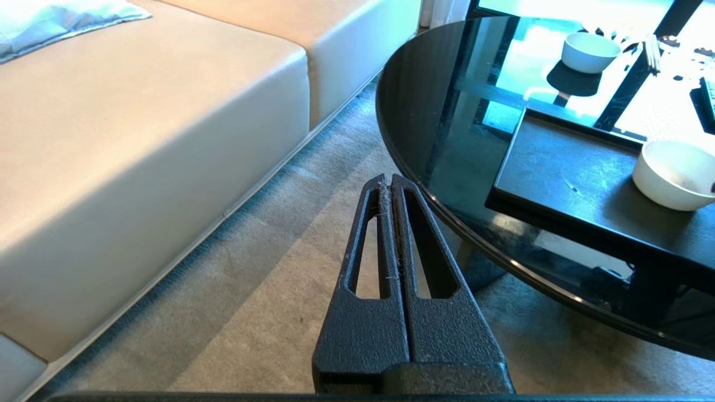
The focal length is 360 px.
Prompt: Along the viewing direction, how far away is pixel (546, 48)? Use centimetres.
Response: 89.0 cm

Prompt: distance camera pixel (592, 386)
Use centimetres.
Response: 76.8 cm

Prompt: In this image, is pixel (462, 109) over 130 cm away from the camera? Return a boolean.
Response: false

